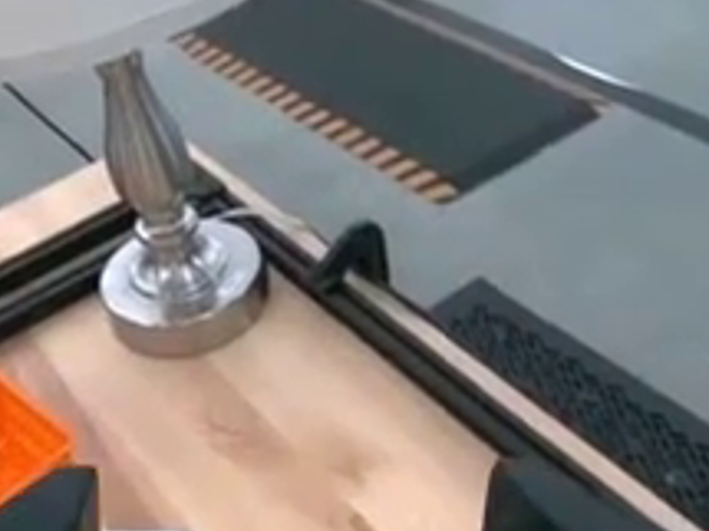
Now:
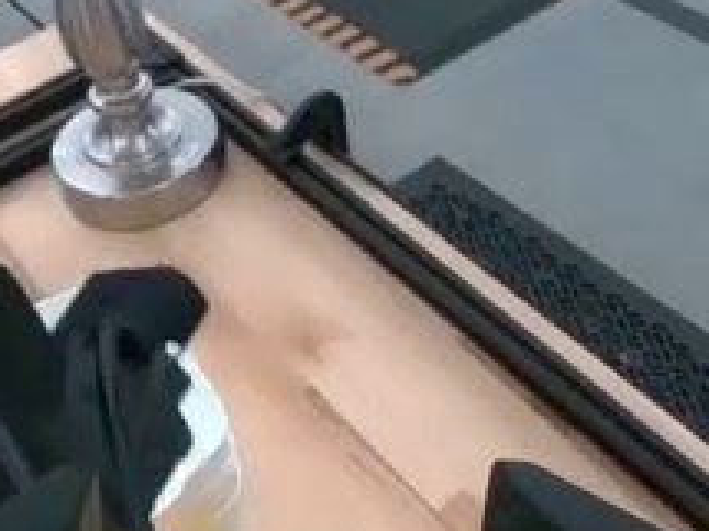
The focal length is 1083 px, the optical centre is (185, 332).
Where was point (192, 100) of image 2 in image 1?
[236, 231]
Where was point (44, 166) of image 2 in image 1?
[93, 295]
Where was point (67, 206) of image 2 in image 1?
[115, 334]
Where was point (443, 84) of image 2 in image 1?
[483, 203]
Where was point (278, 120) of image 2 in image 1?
[320, 249]
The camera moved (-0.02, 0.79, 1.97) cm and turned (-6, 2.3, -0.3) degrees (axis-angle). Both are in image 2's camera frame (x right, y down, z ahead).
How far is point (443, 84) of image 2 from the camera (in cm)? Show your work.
Match in image 1: (483, 203)
Lens distortion: small
Without the rotation = (483, 203) rotated by (6, -2.3, 0.3) degrees = (443, 90)
Parallax in y = 90 - 84 = 6 px, too small to triangulate
Depth ~ 225.6 cm
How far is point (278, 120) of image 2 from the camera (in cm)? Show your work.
Match in image 1: (320, 249)
Lens distortion: small
Without the rotation = (320, 249) rotated by (6, -2.3, 0.3) degrees = (278, 135)
Parallax in y = 135 - 120 = 15 px
Pixels from centre = 135 - 332 = -197 px
Depth = (focal length * move down - pixels from centre * move ahead) / parallax = (1083 * 0.79 - (-197) * 1.97) / 15 = (855.57 - (-388.09)) / 15 = 1243.66 / 15 = 82.9 cm
